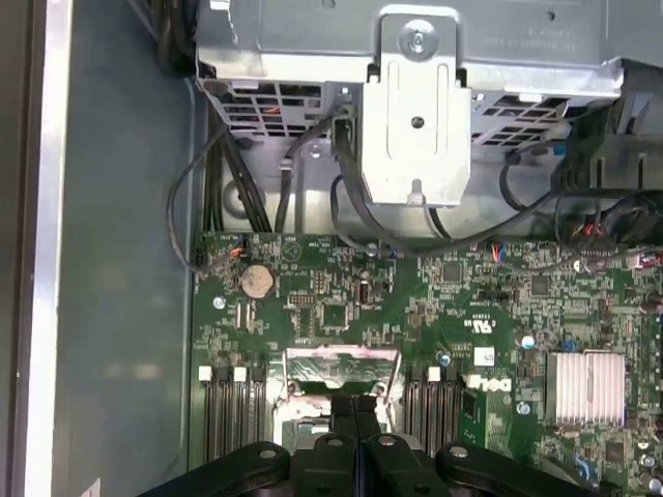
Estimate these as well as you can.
depth reading for the motherboard at [343, 300]: 25.8 cm
lens-to-point [242, 396] distance: 25.1 cm
point [542, 101] to the motherboard at [343, 300] dist: 15.2 cm
camera depth of point [594, 310]: 26.3 cm
point [172, 26] observed depth: 17.0 cm
lens-to-point [401, 376] distance: 25.6 cm
more distant: point [29, 58] or point [542, 101]: point [542, 101]
